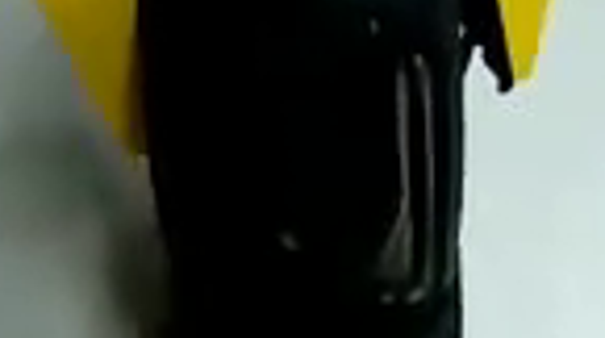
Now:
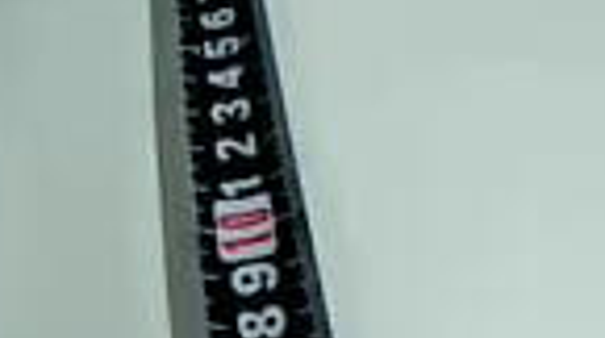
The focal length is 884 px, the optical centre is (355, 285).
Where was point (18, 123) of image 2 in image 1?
out of view
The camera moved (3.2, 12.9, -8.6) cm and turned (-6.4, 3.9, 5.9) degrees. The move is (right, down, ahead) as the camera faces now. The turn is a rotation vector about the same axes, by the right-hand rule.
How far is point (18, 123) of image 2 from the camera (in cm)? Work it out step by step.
Match in image 1: out of view, so can't triangulate
Estimated depth ≈ 19.5 cm
